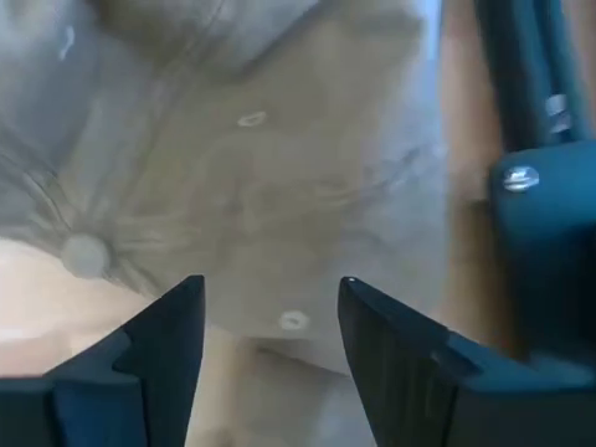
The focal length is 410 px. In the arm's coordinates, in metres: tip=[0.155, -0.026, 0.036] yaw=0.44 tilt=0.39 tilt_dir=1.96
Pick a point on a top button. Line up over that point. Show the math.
Top button: pixel (86, 253)
Going straight down, the gripper lands at: (270, 280)
Error right in the picture ≈ -0.061 m
Error up in the picture ≈ 0.009 m
Picture right, in the arm's axes = (cos(yaw), sin(yaw)) = (cos(0.44), sin(0.44)) = (0.905, 0.426)
Picture up, in the arm's axes = (-sin(yaw), cos(yaw)) = (-0.426, 0.905)
Move = error right × picture right + error up × picture up = -0.061 × (0.905, 0.426) + 0.009 × (-0.426, 0.905) = (-0.059, -0.018) m
New position = tip + move = (0.155, -0.026) + (-0.059, -0.018) = (0.096, -0.044) m
Length of the move = √((-0.059)² + (-0.018)²) = 0.062 m
Lined up before the move (within 0.02 m)? 0.062 ≥ 0.02, so no
